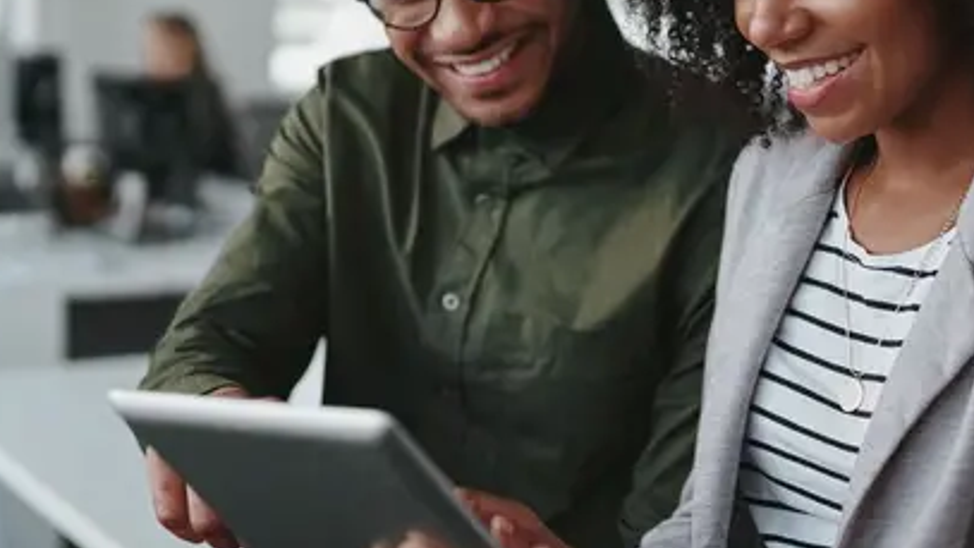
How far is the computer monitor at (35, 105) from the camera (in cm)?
600.4
